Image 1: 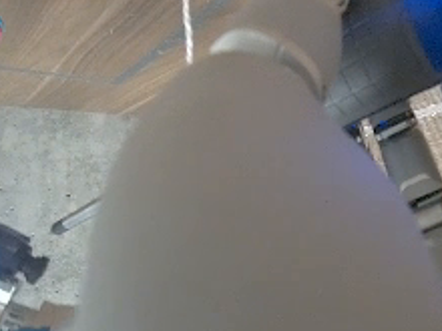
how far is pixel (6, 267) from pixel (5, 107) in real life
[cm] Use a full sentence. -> The real-world distance between pixel (5, 107) and pixel (6, 267) is approximately 72.6 cm.
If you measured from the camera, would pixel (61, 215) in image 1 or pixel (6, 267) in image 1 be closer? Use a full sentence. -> Comparing how far pixel (61, 215) in image 1 and pixel (6, 267) in image 1 are from the camera, the nearer is pixel (6, 267) in image 1.
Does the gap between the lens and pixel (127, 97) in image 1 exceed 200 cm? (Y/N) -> N
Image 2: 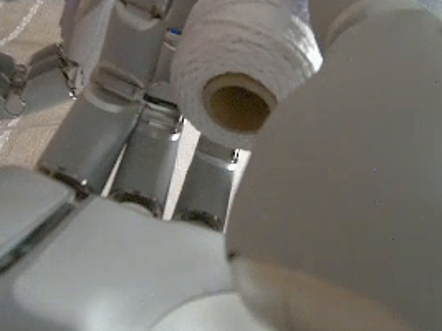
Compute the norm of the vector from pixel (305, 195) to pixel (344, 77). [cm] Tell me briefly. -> The distance from pixel (305, 195) to pixel (344, 77) is 2.2 cm.
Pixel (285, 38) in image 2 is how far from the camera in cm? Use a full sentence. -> The estimated depth of pixel (285, 38) in image 2 from the camera is 9.9 cm.
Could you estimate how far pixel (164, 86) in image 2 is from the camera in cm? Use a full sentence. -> From the lens, pixel (164, 86) in image 2 is about 12.0 cm away.
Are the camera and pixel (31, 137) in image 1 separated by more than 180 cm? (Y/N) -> N
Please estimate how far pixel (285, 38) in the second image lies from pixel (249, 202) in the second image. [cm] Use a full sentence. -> In the real scene, pixel (285, 38) in the second image and pixel (249, 202) in the second image are separated by 5.4 cm, point to point.
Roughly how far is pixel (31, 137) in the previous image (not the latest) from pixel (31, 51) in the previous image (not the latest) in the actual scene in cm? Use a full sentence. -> The actual distance between pixel (31, 137) in the previous image (not the latest) and pixel (31, 51) in the previous image (not the latest) is close to 34.6 cm.
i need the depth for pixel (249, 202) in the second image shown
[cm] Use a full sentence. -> The range from the camera to pixel (249, 202) in the second image shown is 6.3 cm.
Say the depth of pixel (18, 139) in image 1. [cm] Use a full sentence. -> The picture puts pixel (18, 139) in image 1 at a depth of 96.8 cm.
